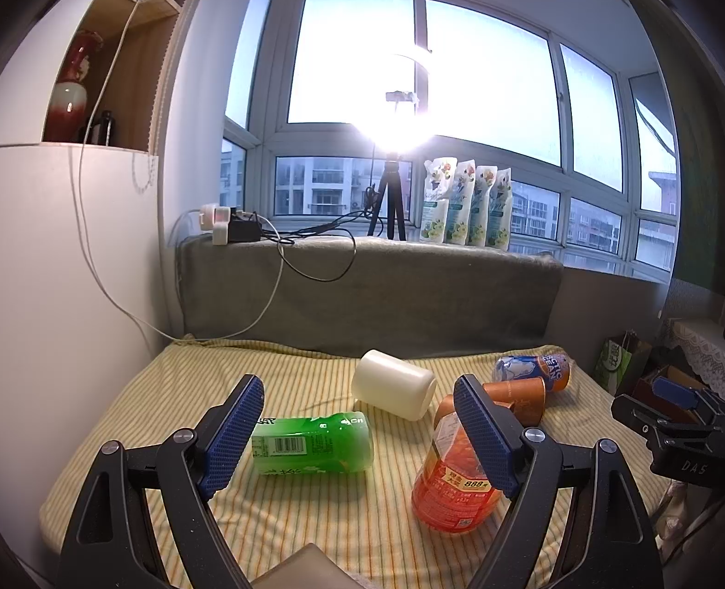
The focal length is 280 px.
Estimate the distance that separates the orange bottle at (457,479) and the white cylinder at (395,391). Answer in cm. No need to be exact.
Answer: 16
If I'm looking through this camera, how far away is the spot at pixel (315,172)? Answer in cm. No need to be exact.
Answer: 118
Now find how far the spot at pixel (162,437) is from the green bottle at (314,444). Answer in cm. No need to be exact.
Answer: 20
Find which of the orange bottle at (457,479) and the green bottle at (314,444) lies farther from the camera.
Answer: green bottle
